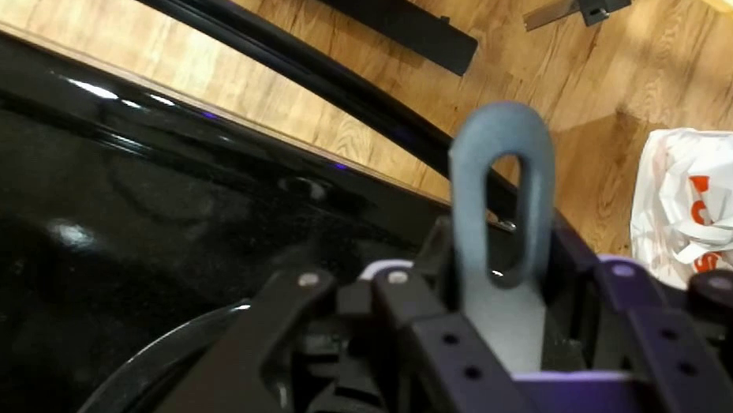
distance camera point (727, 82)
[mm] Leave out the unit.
1406

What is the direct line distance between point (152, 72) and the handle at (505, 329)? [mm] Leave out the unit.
1087

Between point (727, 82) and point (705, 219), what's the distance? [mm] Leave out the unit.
500

